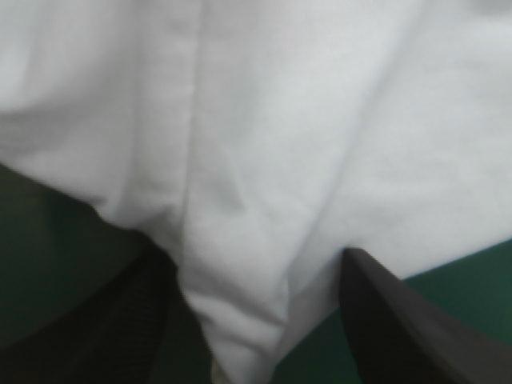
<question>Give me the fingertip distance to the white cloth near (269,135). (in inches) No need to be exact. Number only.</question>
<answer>2</answer>
